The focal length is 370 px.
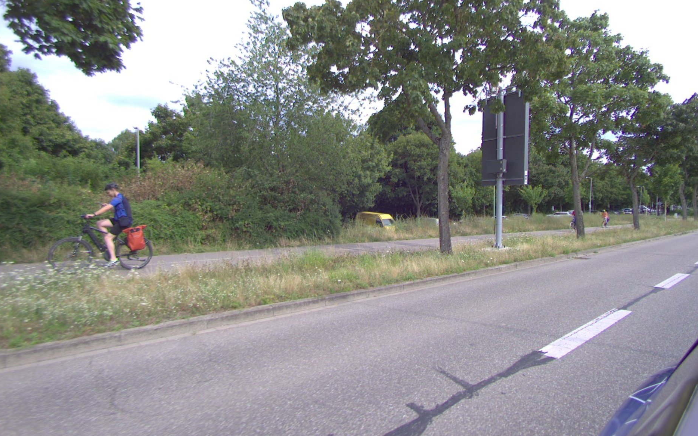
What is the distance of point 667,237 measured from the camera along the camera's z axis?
23.0 meters

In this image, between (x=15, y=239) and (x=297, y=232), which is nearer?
(x=15, y=239)

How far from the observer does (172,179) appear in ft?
40.6

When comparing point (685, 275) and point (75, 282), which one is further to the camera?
point (685, 275)

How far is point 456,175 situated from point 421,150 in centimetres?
510

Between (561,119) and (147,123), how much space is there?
2405 cm

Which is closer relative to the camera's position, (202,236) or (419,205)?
(202,236)

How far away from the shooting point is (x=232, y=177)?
47.8 feet

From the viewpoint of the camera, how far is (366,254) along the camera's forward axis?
10.1 m

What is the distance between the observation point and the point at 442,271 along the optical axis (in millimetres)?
8652

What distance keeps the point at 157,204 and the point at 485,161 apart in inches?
457

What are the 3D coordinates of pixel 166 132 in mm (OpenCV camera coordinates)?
(-12616, -5692, 25286)

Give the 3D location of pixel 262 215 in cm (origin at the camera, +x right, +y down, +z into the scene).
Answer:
(-327, -9, 1387)

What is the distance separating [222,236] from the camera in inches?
482

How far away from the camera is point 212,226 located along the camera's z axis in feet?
40.2

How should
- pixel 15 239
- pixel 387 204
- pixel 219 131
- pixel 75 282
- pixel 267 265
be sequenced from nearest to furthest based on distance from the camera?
1. pixel 75 282
2. pixel 267 265
3. pixel 15 239
4. pixel 219 131
5. pixel 387 204

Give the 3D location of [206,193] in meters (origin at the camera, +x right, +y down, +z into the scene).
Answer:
(-4.86, -0.80, 12.54)

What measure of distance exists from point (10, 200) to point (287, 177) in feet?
28.5

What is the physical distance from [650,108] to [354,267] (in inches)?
789

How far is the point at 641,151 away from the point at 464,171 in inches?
924

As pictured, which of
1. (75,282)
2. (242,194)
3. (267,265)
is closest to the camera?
(75,282)

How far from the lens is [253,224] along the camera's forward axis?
1268cm

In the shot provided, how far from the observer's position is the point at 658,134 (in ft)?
82.8
